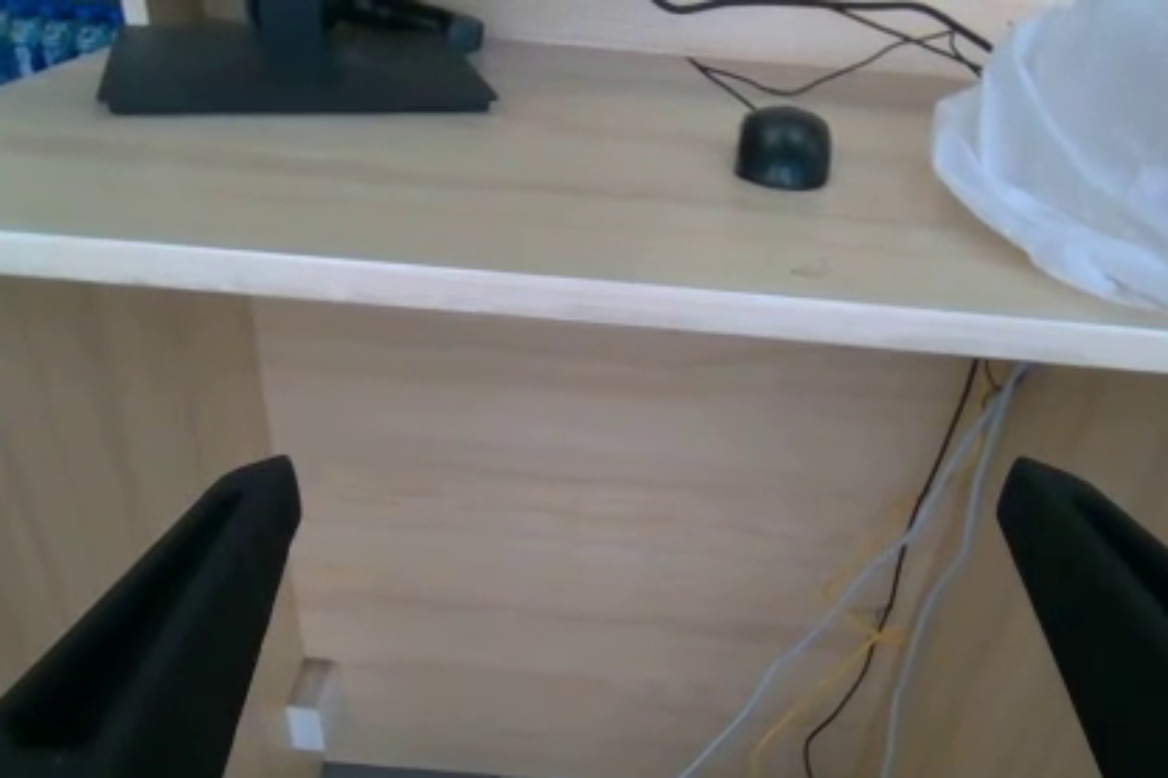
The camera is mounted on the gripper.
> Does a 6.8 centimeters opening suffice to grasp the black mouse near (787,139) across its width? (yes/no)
Yes
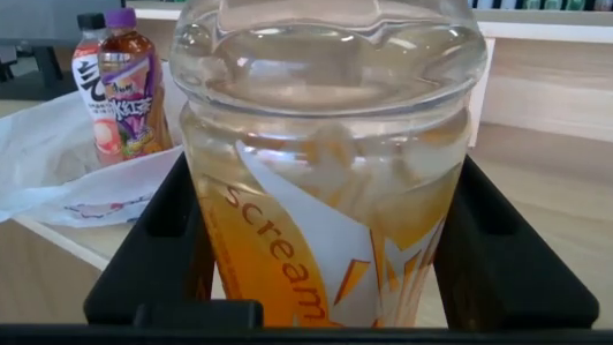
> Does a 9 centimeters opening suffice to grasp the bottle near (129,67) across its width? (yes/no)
Yes
